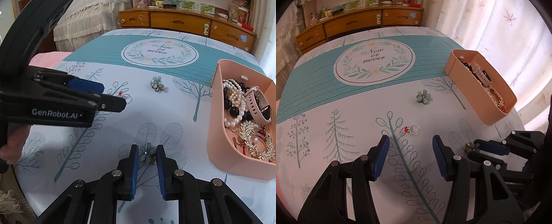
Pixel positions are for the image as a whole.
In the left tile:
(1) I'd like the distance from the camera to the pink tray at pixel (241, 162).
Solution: 8 centimeters.
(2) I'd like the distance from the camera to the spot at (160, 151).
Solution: 11 centimeters.
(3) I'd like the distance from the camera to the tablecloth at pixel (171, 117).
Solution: 16 centimeters.
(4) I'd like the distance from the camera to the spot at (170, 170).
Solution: 8 centimeters.
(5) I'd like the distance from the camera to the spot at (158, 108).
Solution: 17 centimeters.
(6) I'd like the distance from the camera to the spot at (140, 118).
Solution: 16 centimeters.
